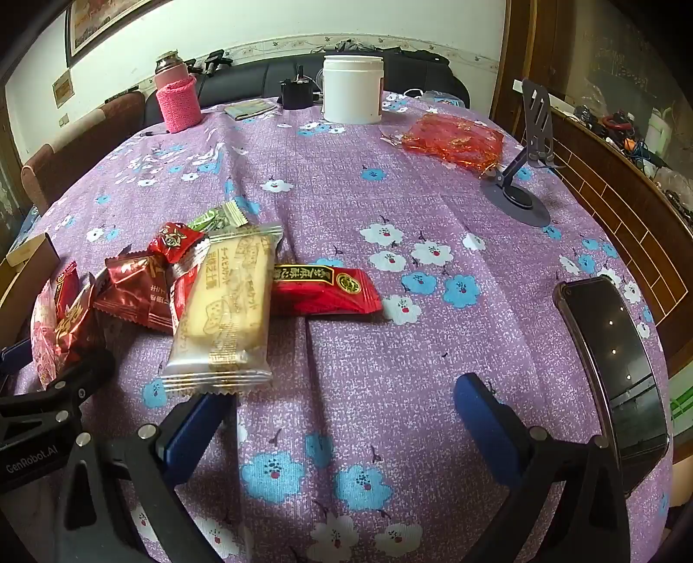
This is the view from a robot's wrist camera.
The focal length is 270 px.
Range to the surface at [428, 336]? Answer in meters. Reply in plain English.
The surface at [428, 336] lies at roughly 0.13m from the camera.

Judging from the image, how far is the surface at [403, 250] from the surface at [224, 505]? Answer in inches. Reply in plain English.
The vector from the surface at [403, 250] to the surface at [224, 505] has a length of 7in.

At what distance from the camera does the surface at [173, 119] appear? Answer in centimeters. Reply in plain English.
The surface at [173, 119] appears at a camera distance of 36cm.

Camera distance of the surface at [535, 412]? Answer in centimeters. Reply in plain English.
The distance from the camera to the surface at [535, 412] is 10cm.

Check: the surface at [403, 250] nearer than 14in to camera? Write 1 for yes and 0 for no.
1

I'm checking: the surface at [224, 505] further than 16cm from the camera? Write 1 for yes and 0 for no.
0

